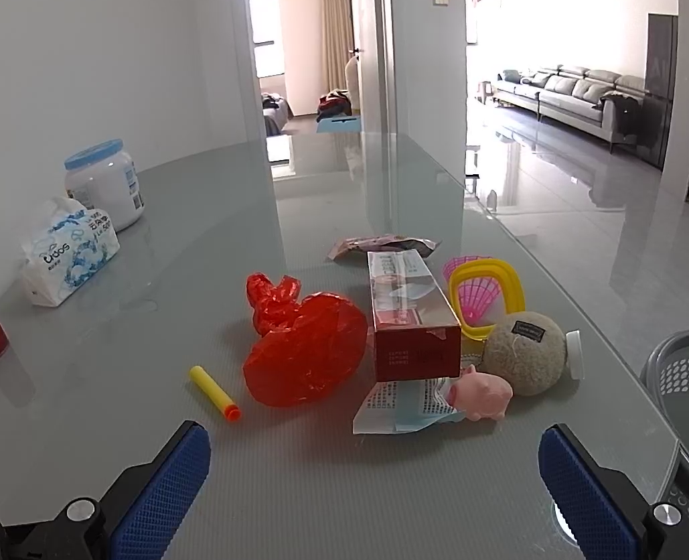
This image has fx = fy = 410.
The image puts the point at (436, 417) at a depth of 0.25 metres.
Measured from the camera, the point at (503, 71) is 5.90 metres away.
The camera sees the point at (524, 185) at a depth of 2.85 metres.
